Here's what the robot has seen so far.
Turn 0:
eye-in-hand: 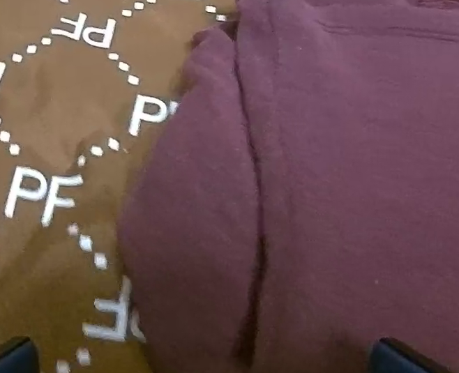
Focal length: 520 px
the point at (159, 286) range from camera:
184 mm.
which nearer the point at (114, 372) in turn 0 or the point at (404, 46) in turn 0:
The point at (114, 372) in turn 0.
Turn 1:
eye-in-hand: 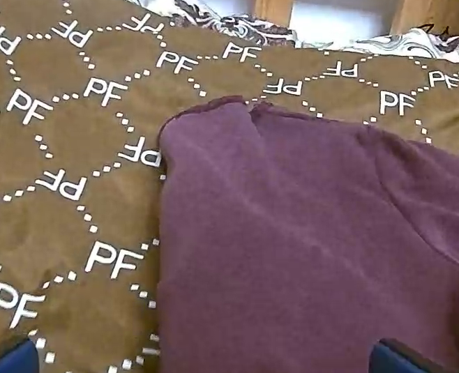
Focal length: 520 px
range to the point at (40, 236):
312 mm.
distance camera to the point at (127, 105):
418 mm.
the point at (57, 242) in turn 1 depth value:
313 mm.
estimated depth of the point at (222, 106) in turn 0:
211 mm.
